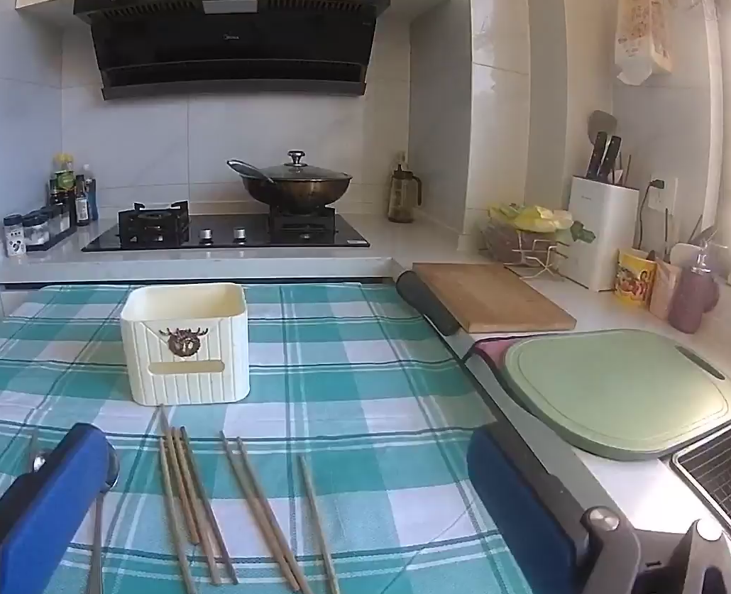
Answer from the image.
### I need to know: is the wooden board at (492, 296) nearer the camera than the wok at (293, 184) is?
yes

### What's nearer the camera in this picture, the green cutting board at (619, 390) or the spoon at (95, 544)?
the spoon

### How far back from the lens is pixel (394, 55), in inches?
56.2 inches

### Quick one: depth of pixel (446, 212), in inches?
50.2 inches

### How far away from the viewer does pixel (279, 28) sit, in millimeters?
1138 millimeters

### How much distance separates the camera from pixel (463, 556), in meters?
0.349 meters

